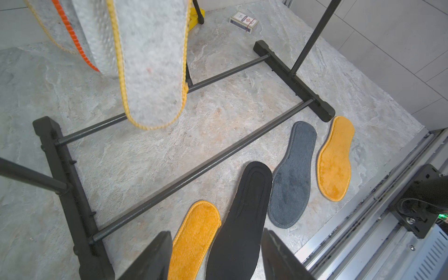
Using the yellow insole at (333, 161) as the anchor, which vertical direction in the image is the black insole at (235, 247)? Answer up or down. down
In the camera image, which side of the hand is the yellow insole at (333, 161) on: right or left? right
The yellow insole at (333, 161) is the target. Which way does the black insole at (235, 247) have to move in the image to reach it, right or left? right
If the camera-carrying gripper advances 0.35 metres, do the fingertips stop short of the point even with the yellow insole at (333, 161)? nope
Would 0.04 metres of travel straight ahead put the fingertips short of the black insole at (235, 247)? yep
